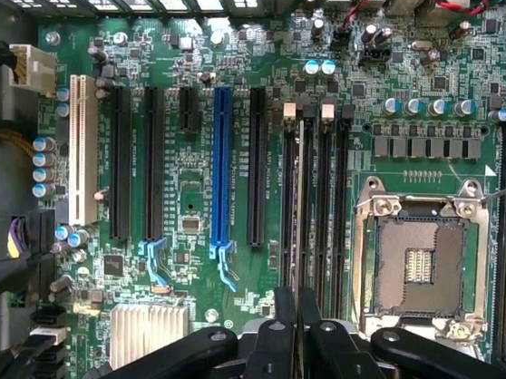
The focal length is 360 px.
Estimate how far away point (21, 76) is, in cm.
18.9
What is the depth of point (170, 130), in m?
0.21
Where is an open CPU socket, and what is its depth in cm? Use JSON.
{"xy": [421, 260], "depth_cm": 20.7}
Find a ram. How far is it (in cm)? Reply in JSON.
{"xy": [300, 197], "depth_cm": 20.5}
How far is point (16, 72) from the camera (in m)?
0.19
